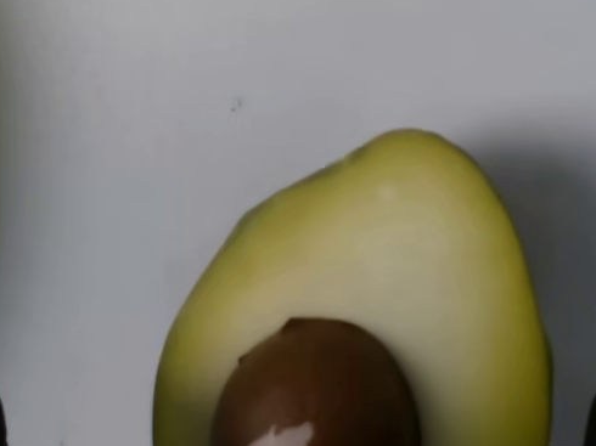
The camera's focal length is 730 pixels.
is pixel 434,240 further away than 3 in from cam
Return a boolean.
True
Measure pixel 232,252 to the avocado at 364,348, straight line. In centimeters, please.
2.6 cm
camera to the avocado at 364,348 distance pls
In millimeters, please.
105 mm
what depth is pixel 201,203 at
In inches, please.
5.7 in
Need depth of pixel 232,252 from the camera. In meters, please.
0.115 m
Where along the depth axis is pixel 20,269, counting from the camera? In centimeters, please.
15.7 cm
